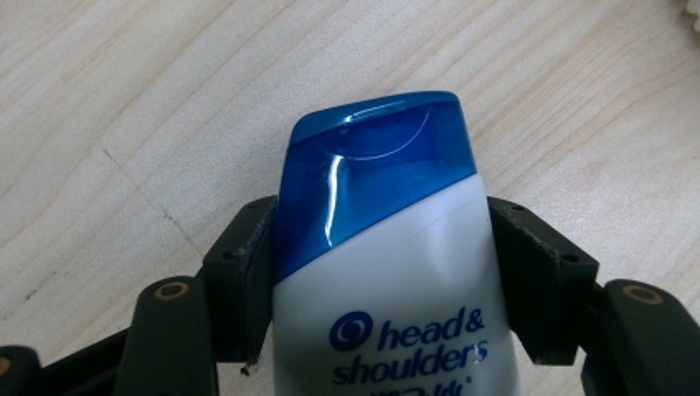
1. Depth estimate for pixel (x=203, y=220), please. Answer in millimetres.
About 110 mm.
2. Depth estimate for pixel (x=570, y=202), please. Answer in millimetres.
About 109 mm.
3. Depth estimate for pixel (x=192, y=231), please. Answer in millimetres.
About 110 mm.
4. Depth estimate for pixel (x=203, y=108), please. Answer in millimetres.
About 110 mm.
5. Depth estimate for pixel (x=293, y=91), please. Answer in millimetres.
About 110 mm.
